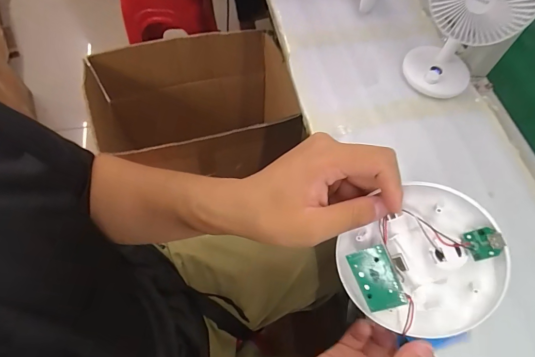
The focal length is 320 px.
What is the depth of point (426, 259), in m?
0.219
